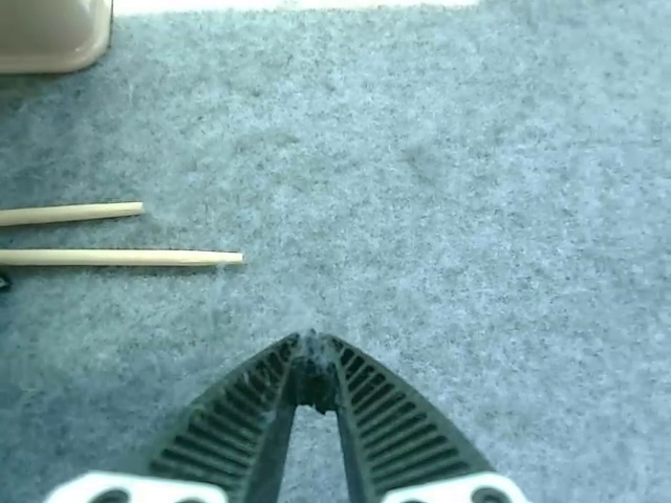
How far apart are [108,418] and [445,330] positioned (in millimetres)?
115

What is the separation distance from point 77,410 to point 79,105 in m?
0.122

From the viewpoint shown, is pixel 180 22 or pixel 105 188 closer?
pixel 105 188

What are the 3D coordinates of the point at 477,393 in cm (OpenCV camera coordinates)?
(4.5, 4.9, 16.4)

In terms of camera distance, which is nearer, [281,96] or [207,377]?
[207,377]

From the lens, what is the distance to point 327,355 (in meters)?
0.119

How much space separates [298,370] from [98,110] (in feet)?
0.483

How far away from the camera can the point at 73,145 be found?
18.7cm

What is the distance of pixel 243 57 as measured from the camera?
0.213 metres

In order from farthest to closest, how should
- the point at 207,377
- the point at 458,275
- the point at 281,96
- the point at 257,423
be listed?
the point at 281,96 > the point at 458,275 > the point at 207,377 > the point at 257,423

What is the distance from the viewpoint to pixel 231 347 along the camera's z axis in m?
0.162

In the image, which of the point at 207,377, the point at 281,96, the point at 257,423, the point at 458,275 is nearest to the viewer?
the point at 257,423

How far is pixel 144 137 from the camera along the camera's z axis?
19.1 cm

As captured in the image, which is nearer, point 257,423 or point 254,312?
point 257,423

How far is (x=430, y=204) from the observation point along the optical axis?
192 mm

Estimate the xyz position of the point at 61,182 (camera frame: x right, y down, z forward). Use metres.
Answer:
(-0.109, -0.026, 0.180)

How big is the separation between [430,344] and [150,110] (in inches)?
5.79

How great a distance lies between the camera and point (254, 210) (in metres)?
0.183

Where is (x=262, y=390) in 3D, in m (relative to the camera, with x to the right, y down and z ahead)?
(-0.019, 0.031, 0.104)

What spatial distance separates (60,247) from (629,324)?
0.694 feet

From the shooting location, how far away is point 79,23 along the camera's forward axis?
19.1cm

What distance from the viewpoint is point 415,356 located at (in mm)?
167

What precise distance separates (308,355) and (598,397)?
0.111 metres
